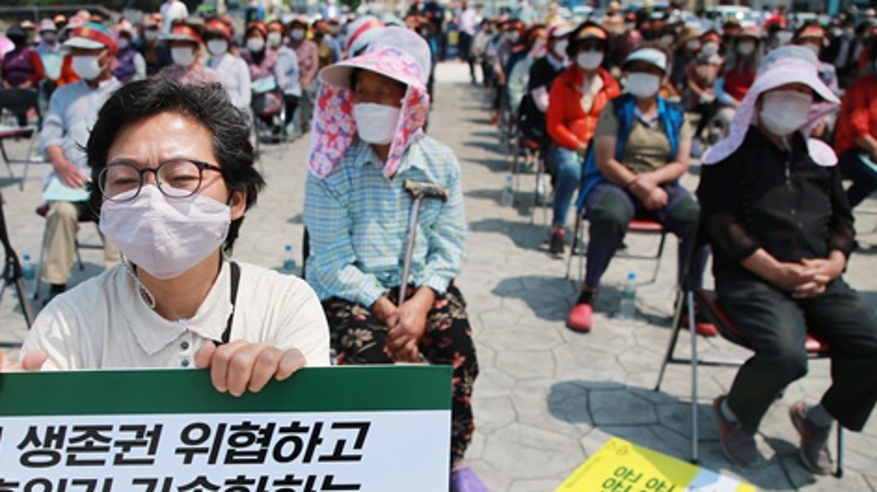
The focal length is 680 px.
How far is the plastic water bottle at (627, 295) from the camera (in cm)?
533.0
